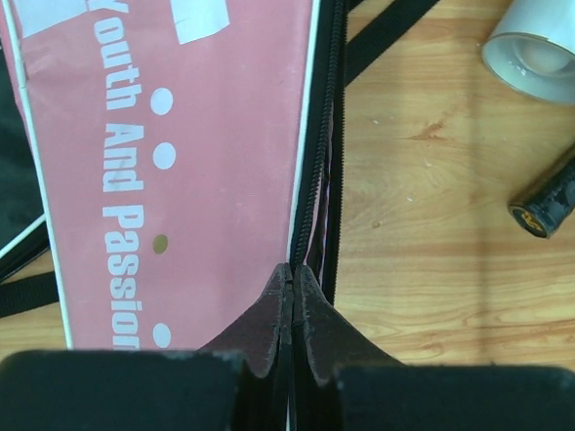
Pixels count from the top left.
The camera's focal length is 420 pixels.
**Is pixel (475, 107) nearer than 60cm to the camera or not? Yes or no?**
Yes.

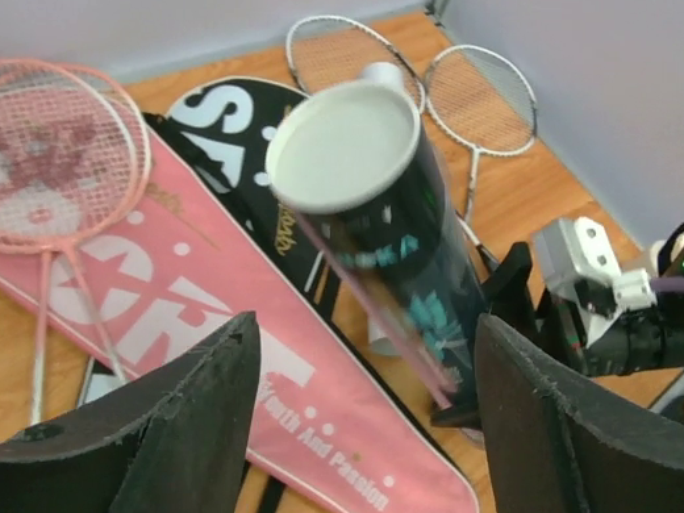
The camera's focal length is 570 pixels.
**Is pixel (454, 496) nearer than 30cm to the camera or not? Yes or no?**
No.

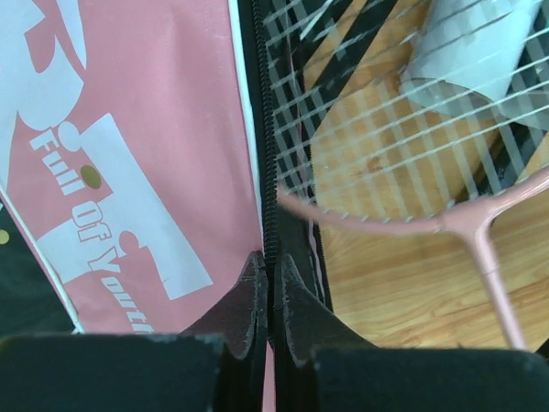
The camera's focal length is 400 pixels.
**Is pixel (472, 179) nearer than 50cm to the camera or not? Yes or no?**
Yes.

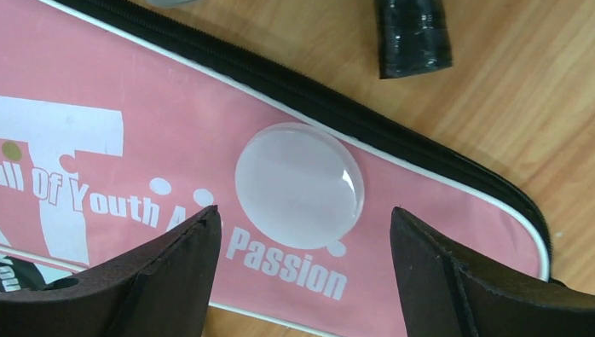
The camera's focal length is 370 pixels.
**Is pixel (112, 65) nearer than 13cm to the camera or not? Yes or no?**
No.

